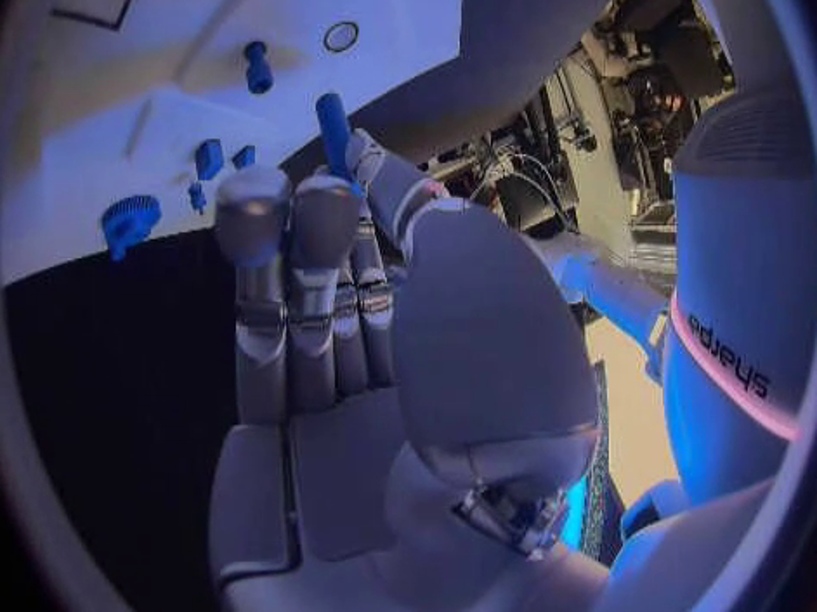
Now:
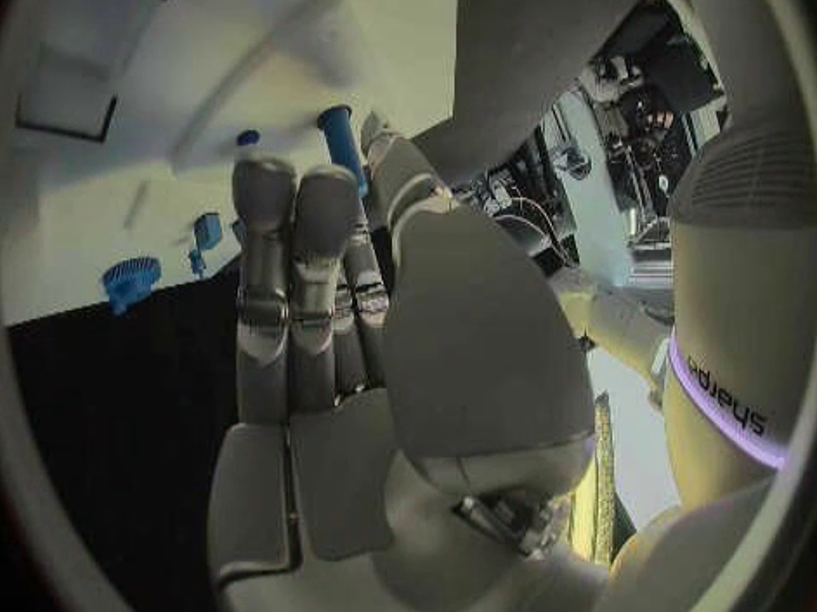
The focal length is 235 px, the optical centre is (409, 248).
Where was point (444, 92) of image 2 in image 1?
[451, 30]
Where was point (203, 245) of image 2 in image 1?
[204, 173]
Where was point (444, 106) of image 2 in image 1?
[451, 45]
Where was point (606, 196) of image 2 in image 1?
[610, 174]
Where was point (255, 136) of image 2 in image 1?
[262, 48]
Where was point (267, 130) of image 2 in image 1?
[275, 41]
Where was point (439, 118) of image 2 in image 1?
[446, 57]
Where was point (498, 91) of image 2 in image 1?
[505, 34]
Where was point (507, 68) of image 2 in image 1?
[514, 9]
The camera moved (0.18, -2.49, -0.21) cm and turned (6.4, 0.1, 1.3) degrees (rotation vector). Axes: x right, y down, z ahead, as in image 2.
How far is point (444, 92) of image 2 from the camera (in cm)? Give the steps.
Same point in image 1: (451, 30)
Lens distortion: too large to triangulate
Depth ~ 17.5 cm
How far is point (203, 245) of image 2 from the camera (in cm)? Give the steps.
Same point in image 1: (204, 173)
Lens distortion: too large to triangulate
Depth ~ 13.5 cm
